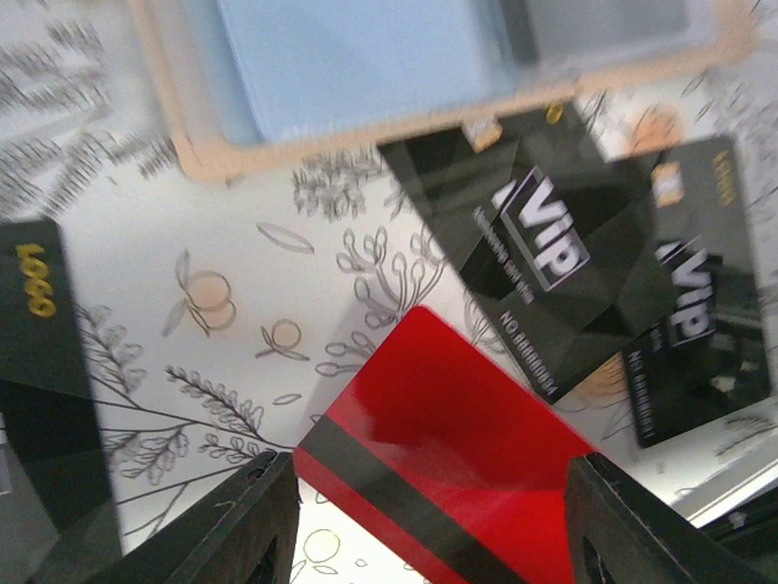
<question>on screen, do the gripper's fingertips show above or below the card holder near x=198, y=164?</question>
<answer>below</answer>
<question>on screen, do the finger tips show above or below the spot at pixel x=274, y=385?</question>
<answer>below</answer>
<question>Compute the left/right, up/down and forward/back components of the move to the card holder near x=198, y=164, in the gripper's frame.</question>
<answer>5.3 cm to the left, 4.7 cm up and 4.5 cm forward</answer>
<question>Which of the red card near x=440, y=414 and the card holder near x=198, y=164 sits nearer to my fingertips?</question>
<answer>the red card</answer>
